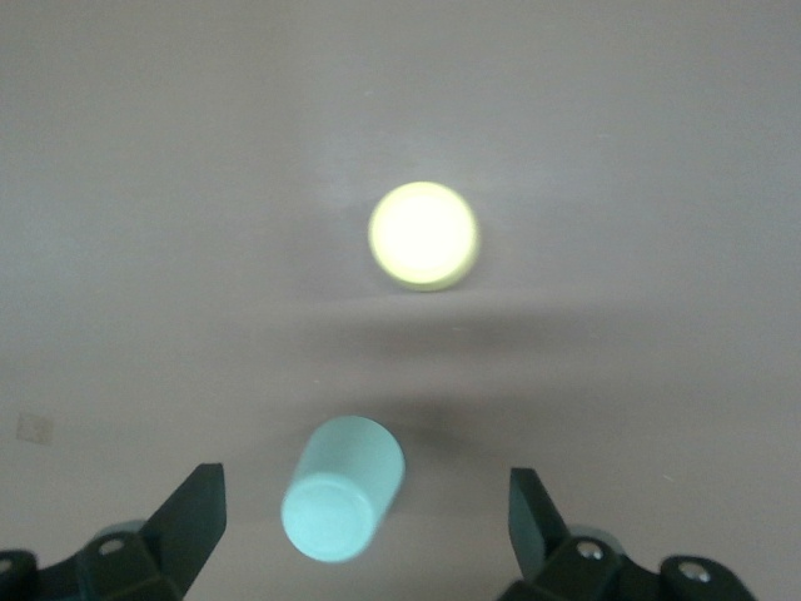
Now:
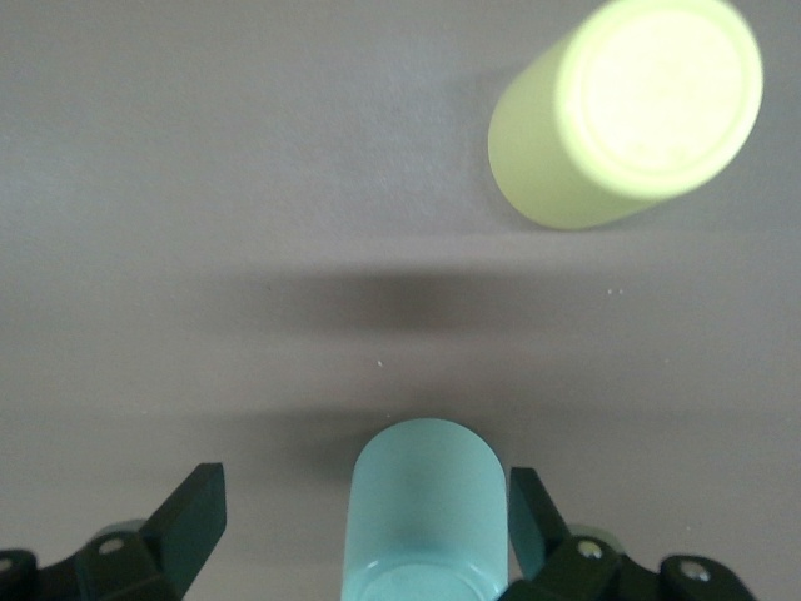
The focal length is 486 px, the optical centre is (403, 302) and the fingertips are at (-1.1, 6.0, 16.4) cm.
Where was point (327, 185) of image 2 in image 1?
[278, 272]
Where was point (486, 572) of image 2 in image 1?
[365, 498]
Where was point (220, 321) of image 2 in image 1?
[216, 359]
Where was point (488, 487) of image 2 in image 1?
[382, 456]
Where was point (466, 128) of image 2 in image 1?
[358, 234]
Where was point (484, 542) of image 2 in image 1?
[369, 484]
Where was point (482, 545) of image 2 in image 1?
[367, 482]
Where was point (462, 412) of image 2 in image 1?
[371, 411]
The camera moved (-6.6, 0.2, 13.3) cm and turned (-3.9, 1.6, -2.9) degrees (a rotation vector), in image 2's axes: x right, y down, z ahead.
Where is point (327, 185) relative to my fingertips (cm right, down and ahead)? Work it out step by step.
Same point in image 1: (278, 272)
Lens distortion: small
Without the rotation = (278, 272) rotated by (3.9, -1.6, 2.9) degrees = (265, 232)
Disparity in x = 265 - 327 = -62 px
Pixels from centre = 265 - 403 = -138 px
Depth = (focal length · move right - pixels from centre · move ahead) / disparity = (486 · (-6.6) - (-138) · 13.3) / (-62) = (-3207.6 - (-1835.4)) / (-62) = -1372.2 / (-62) = 22.1 cm
Right of the camera = (x - centre x) · depth / focal length = (327 - 403) · 22.1 / 486 = -3.5 cm
Down from the camera = (y - centre y) · depth / focal length = (185 - 302) · 22.1 / 486 = -5.3 cm
From the fingertips = (right, down, depth) - fingertips = (-3.5, -5.3, 22.1) - (-1.1, 6.0, 16.4) = (-2.4, -11.3, 5.7) cm
Between the fingers? no
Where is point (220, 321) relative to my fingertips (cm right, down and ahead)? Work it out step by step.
Same point in image 1: (216, 359)
Lens distortion: small
Without the rotation = (216, 359) rotated by (3.9, -1.6, 2.9) degrees = (199, 316)
Disparity in x = 199 - 220 = -21 px
Pixels from centre = 199 - 403 = -204 px
Depth = (focal length · move right - pixels from centre · move ahead) / disparity = (486 · (-6.6) - (-204) · 13.3) / (-21) = (-3207.6 - (-2713.2)) / (-21) = -494.4 / (-21) = 23.5 cm
Right of the camera = (x - centre x) · depth / focal length = (220 - 403) · 23.5 / 486 = -8.8 cm
Down from the camera = (y - centre y) · depth / focal length = (321 - 302) · 23.5 / 486 = 0.9 cm
From the fingertips = (right, down, depth) - fingertips = (-8.8, 0.9, 23.5) - (-1.1, 6.0, 16.4) = (-7.7, -5.1, 7.1) cm
Between the fingers? no
